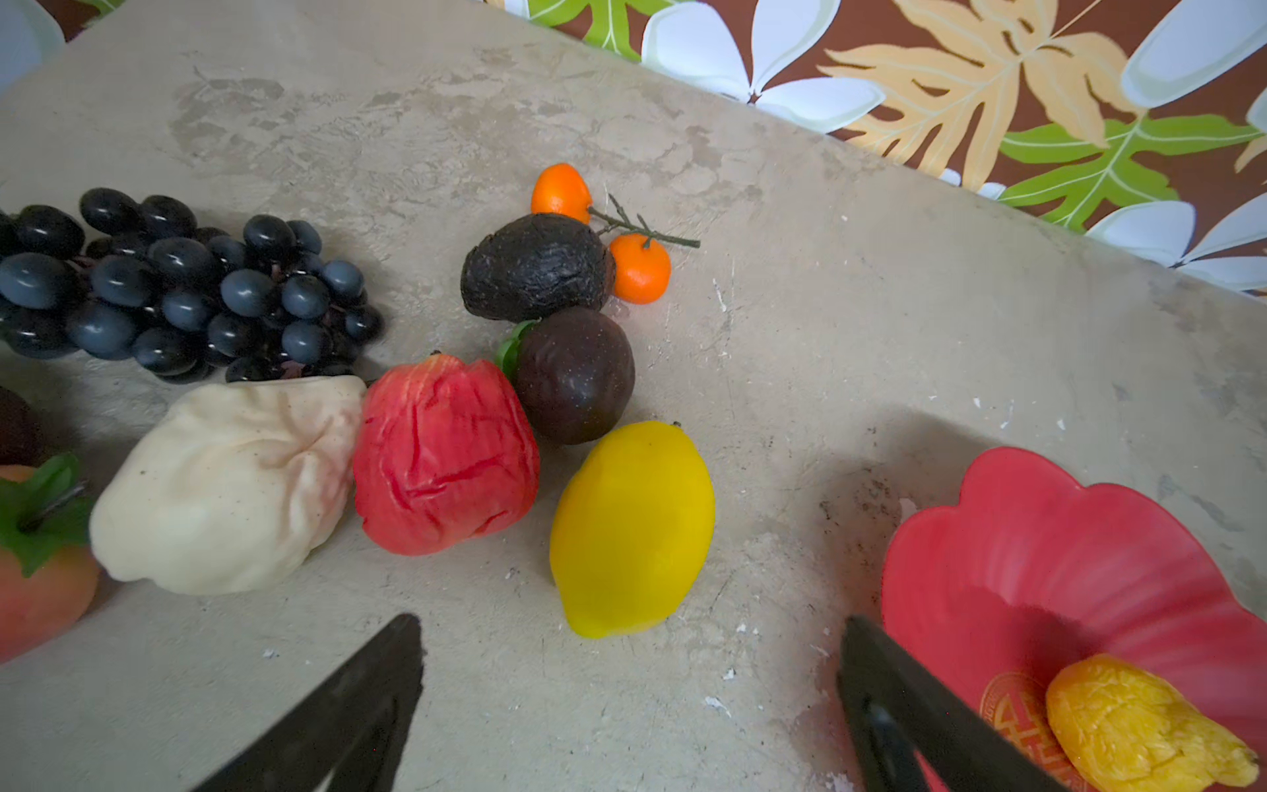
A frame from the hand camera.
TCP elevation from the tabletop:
5 inches
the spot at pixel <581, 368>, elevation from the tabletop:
2 inches
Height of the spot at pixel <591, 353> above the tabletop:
2 inches
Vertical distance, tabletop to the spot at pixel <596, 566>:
2 inches
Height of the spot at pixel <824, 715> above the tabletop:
0 inches
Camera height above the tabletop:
9 inches
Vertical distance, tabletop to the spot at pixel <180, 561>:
2 inches
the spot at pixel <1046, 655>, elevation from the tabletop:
0 inches
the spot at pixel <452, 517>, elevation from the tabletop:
2 inches
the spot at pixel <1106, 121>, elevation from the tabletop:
3 inches
